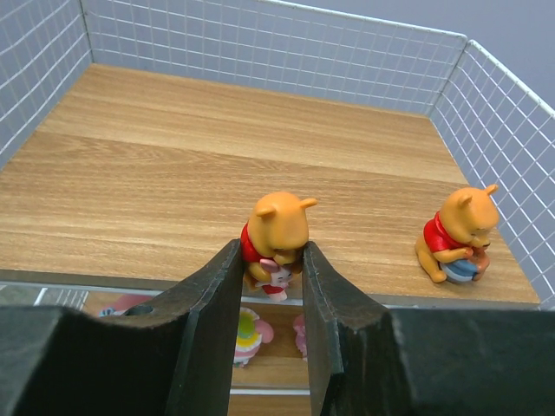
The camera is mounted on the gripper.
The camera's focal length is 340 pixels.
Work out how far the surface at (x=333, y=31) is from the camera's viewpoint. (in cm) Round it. 26 cm or so.
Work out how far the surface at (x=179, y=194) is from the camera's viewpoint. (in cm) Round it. 19 cm or so.
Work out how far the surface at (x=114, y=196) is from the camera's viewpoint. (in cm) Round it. 18 cm or so.
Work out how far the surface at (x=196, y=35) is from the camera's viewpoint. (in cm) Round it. 26 cm or so.
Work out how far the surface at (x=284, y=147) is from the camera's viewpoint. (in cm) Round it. 24 cm or so.
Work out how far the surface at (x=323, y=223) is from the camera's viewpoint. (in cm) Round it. 19 cm or so.
